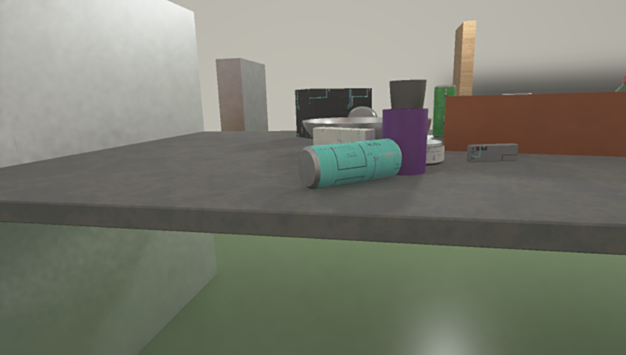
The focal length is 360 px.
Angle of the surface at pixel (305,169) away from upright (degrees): 0 degrees
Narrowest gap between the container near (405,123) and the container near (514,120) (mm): 205 millimetres
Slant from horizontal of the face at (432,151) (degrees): 90 degrees
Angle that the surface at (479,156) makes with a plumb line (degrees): 0 degrees
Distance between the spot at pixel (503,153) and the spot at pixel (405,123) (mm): 217 millimetres
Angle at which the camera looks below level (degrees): 12 degrees
